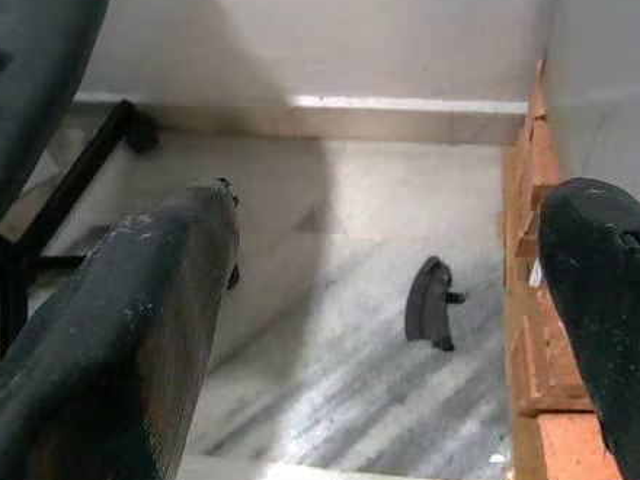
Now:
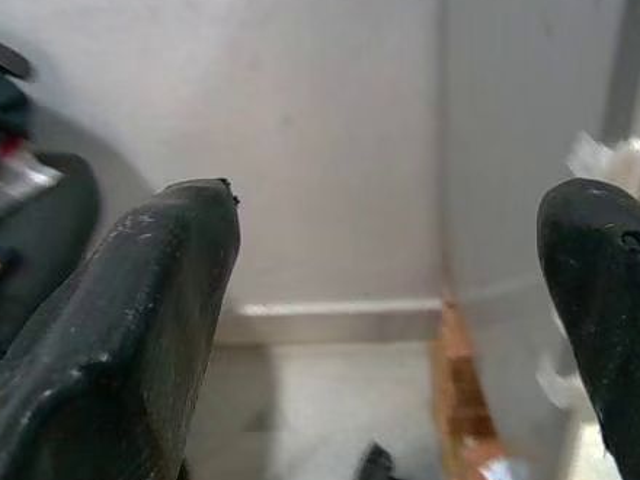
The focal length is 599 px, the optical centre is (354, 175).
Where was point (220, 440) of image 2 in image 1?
[269, 237]
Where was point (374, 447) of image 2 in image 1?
[433, 260]
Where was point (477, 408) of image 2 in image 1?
hidden
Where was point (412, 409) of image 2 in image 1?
[478, 221]
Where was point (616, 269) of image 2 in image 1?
on the gripper
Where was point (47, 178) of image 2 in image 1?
out of view
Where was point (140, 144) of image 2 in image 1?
out of view
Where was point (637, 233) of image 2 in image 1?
on the gripper
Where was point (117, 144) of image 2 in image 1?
out of view
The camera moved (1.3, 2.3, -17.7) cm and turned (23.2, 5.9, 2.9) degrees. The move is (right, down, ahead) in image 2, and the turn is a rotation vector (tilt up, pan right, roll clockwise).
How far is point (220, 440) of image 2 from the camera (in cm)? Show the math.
In image 1: (269, 237)
Lens distortion: small
Corrected for the turn = (269, 237) rotated by (-23.2, -5.9, -2.9) degrees = (198, 520)
Parallax in y = 520 - 440 = 80 px
Pixels from centre = 520 - 175 = 345 px
Depth = (focal length * move down - pixels from centre * move ahead) / parallax = (599 * 2.3 - 345 * (-17.7)) / 80 = (1377.7 - (-6106.5)) / 80 = 7484.2 / 80 = 93.6 cm
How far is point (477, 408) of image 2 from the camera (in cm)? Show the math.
In image 1: hidden, so can't triangulate
Depth ~ 86.8 cm
